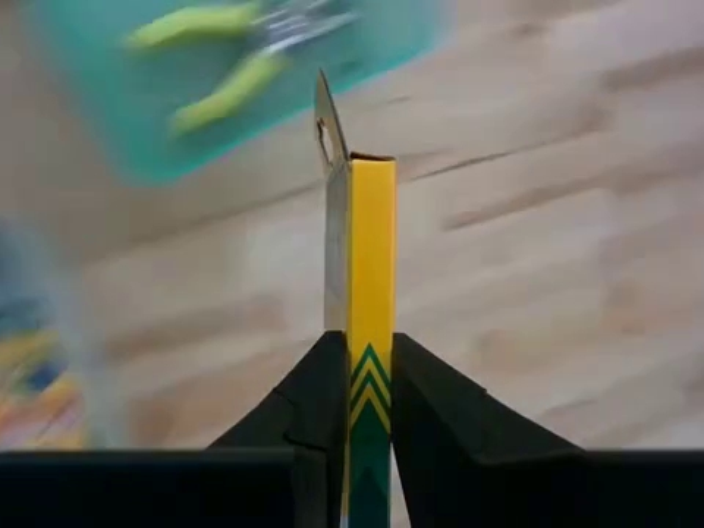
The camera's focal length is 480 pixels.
1. Tell me how far it is between the crayon box at (370, 294) and the bin at (9, 365). Report lengths in centimeters.
28.6 cm
2. What depth does the camera see the bin at (9, 365) at (centimeters)?
27.4 cm
3. How far apart, point to point, are the spot at pixel (368, 97) and the spot at pixel (253, 239) (centimeters)?
12.3 cm
4. Please tell me the depth of the spot at pixel (536, 156) as seen from the camera. Report lengths in centimeters.
37.1 cm
5. Given the spot at pixel (52, 185) and the crayon box at (370, 294), return the one closer to the camera.
the crayon box at (370, 294)
6. Is the spot at pixel (565, 231) or the spot at pixel (253, 239) the nearer one?
the spot at pixel (253, 239)
7. The spot at pixel (292, 53): less than 58 cm from camera?
yes
8. How far into the scene is the spot at pixel (368, 97), counting from the camera (centimeters)?
32.2 cm
